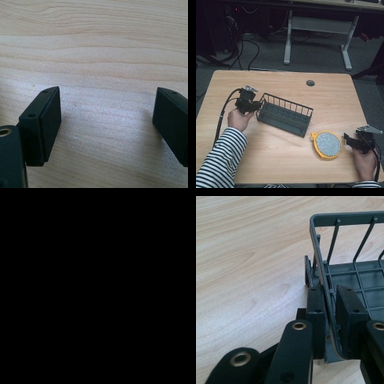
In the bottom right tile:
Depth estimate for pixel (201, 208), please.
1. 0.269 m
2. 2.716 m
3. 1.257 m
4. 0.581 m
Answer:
1. 0.269 m
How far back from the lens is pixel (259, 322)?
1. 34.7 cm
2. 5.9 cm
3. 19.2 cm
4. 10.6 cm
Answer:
3. 19.2 cm
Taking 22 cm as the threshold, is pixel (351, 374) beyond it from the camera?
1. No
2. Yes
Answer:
1. No
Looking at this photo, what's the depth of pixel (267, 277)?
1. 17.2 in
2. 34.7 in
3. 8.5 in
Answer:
3. 8.5 in
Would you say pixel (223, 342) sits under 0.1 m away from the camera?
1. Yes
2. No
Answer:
2. No
